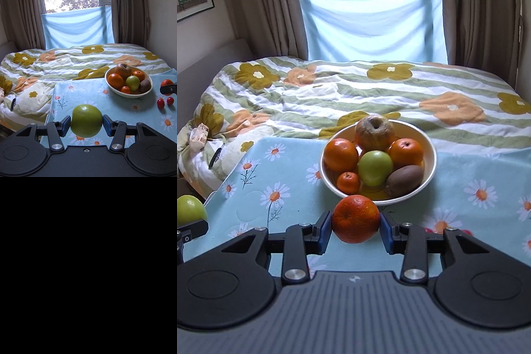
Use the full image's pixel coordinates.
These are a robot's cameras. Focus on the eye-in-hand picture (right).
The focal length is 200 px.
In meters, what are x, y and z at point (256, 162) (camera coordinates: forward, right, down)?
(0.422, -0.222, -0.031)

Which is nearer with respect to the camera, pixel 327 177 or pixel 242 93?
pixel 327 177

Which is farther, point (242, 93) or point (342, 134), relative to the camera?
point (242, 93)

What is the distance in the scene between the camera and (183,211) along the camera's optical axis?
0.16m

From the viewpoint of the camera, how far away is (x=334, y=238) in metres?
0.28

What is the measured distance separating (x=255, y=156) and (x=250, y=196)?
11.7 centimetres

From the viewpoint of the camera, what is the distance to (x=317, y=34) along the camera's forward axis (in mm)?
1339

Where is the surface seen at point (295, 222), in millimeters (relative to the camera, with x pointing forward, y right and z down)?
(310, -93, 73)

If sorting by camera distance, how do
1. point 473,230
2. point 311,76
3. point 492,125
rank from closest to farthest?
1. point 473,230
2. point 492,125
3. point 311,76

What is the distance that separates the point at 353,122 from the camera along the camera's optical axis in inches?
29.93

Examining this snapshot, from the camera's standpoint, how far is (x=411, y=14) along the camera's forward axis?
1066 mm

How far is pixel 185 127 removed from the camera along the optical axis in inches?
34.87

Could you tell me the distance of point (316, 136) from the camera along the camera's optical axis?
743 mm

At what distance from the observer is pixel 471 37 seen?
0.94 m

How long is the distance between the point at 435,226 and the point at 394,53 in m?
1.47

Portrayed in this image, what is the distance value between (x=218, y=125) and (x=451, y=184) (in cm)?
108.6

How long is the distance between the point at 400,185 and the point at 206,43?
171.2 cm
